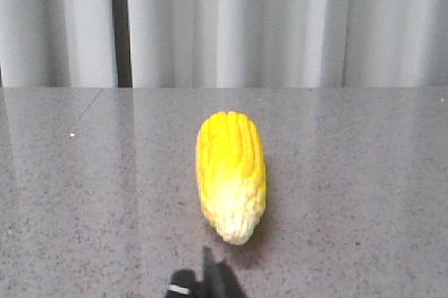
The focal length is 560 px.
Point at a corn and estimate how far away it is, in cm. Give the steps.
Pixel: (229, 152)
Edges: (196, 178), (264, 178)
Size in the image = 264 - 196 = 68 px
Actual size: about 4.5 cm
Depth = focal length * actual size / size in the image = 560 * 4.5 / 68 = 37.1 cm
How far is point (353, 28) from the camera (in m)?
0.721
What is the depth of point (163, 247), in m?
0.343
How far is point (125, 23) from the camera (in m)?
0.729
